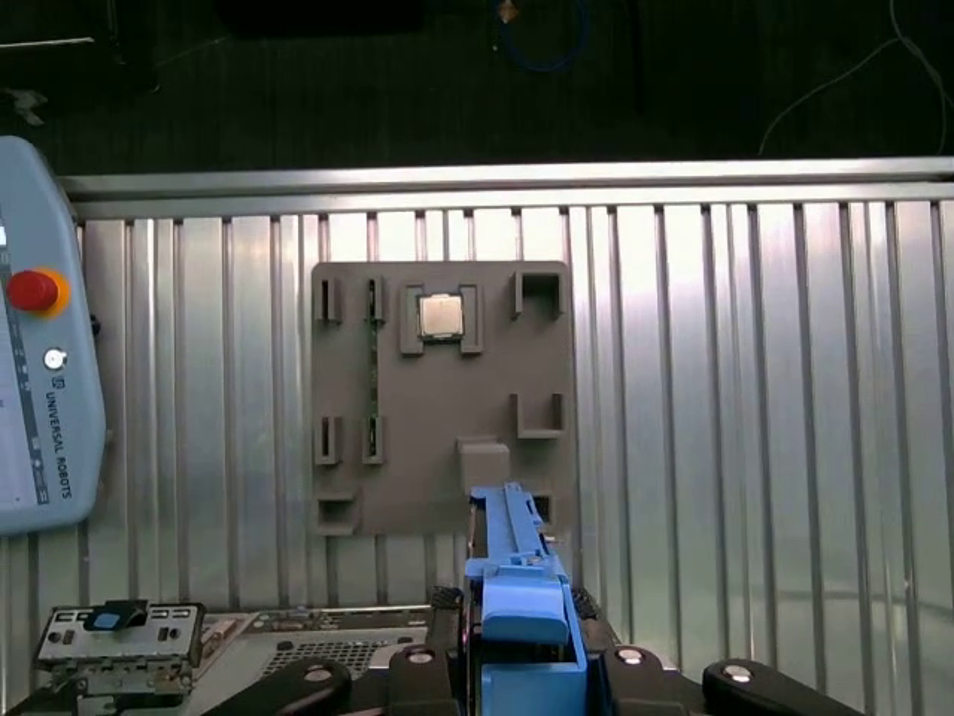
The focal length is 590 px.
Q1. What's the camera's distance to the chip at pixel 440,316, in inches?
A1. 18.1 in.

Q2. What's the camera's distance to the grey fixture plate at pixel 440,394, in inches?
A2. 18.4 in.

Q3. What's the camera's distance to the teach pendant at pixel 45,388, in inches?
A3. 17.1 in.

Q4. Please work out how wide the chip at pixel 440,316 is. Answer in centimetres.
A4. 3.4 cm.

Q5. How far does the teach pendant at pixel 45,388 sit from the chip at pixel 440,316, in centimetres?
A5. 29.9 cm.

